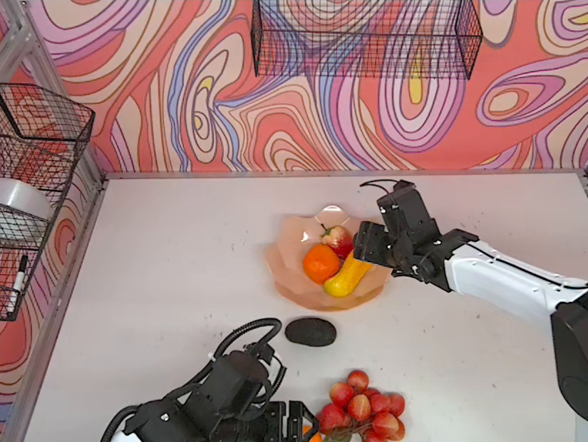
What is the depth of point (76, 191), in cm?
120.3
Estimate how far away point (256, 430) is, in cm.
68.6
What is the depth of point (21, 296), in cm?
66.0
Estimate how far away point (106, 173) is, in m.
1.274
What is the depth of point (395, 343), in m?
0.951
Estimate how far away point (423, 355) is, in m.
0.945
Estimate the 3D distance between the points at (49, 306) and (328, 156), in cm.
68.5
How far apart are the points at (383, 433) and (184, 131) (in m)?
0.776
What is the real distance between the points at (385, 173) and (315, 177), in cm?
17.1
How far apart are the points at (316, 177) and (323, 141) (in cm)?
9.9
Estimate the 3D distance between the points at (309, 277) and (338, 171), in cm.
35.1
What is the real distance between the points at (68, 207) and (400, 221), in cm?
78.8
